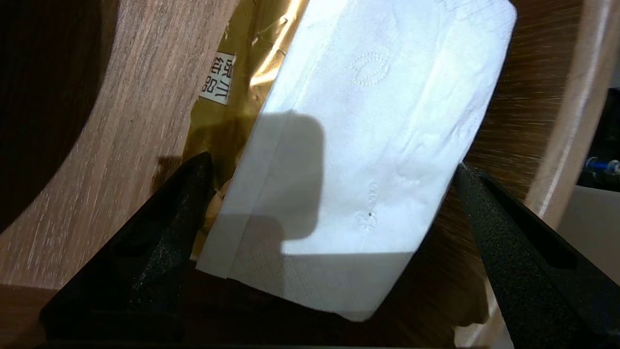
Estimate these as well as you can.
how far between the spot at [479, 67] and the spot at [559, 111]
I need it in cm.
3.3 centimeters

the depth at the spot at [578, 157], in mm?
115 millimeters

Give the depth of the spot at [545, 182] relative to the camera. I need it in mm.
116 millimeters

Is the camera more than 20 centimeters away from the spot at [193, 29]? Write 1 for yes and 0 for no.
0

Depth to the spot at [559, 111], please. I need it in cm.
11.5 centimeters

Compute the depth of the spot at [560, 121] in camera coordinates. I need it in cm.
11.5 centimeters

